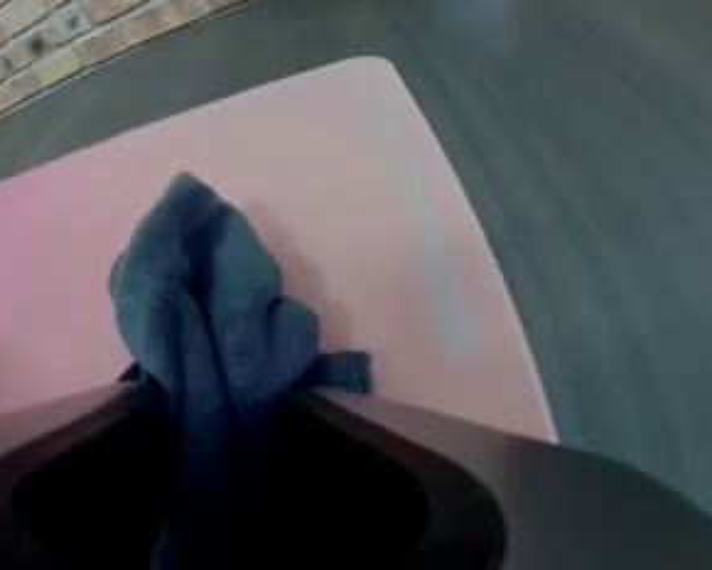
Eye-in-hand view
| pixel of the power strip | Not visible. |
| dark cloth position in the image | (209, 286) |
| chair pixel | Not found. |
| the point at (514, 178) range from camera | 6.6 inches. |
